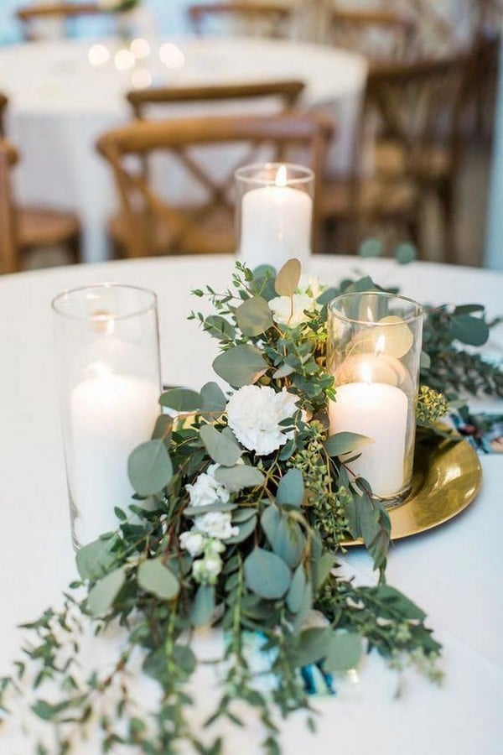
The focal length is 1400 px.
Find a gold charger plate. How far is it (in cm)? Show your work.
Pixel: (437, 487)
Opposite edges: (360, 544), (470, 445)
Span in pixels = √((470 - 360)² + (544 - 445)²) = 148 px
True span ≈ 13.1 cm
Depth = focal length × true span / span in pixels = 1400 × 13.1 / 148 = 123.9 cm
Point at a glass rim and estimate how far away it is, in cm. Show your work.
Pixel: (102, 315)
Opposite edges: (50, 304), (157, 299)
Span in pixels = √((157 - 50)² + (304 - 299)²) = 107 px
True span ≈ 8.6 cm
Depth = focal length × true span / span in pixels = 1400 × 8.6 / 107 = 112.5 cm
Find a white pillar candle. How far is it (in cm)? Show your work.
Pixel: (107, 445)
Opposite edges: (87, 542), (121, 376)
Span in pixels = √((121 - 87)² + (542 - 376)²) = 169 px
True span ≈ 13.4 cm
Depth = focal length × true span / span in pixels = 1400 × 13.4 / 169 = 111.0 cm
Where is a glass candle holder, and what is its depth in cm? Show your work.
Pixel: (105, 397)
Opposite edges: (95, 538), (112, 286)
Span in pixels = √((112 - 95)² + (538 - 286)²) = 253 px
True span ≈ 20.0 cm
Depth = focal length × true span / span in pixels = 1400 × 20.0 / 253 = 110.7 cm
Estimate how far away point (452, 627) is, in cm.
108.7
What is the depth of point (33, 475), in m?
1.301
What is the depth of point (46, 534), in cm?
120.0
